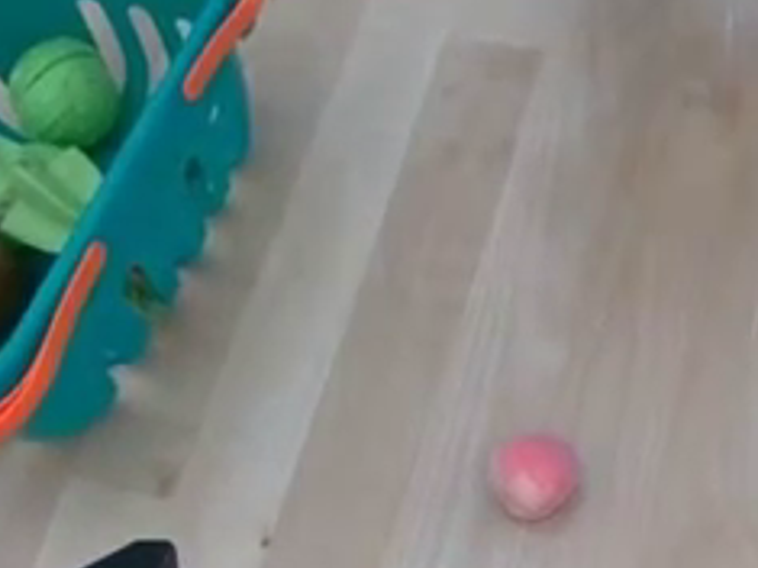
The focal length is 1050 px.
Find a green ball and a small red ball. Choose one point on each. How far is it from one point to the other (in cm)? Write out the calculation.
Green ball: at (62, 91), depth ≈ 46.9 cm
Small red ball: at (533, 466), depth ≈ 38.6 cm
Difference in the image plane ≈ 26.1 cm
Depth difference = 46.9 - 38.6 = 8.3 cm
Distance = sqrt(difference in the image plane^2 + depth difference^2) = sqrt(26.1^2 + 8.3^2) = 27.4 cm
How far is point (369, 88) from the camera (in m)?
0.492
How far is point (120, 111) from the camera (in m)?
0.496
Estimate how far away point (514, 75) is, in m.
0.483
